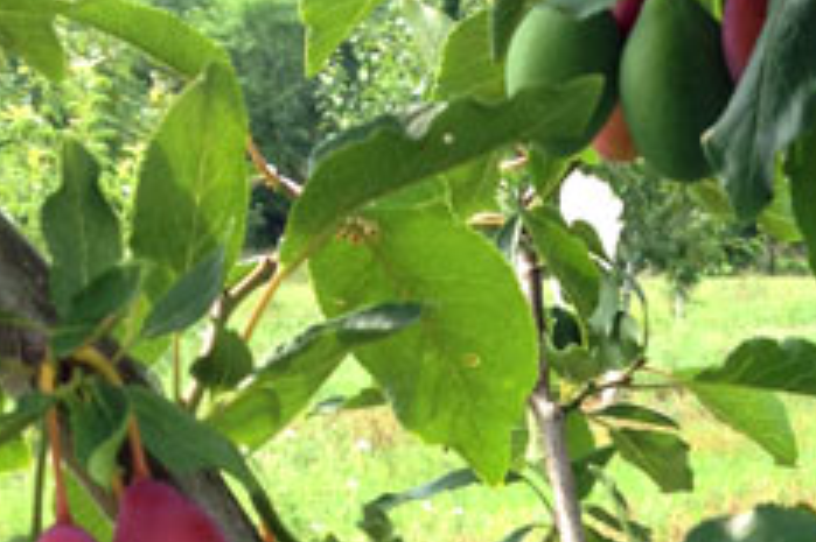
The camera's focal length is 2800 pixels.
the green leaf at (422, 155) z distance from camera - 64.9 cm.
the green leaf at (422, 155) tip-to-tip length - 7.8 cm.
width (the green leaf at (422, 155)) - 4.2 cm.
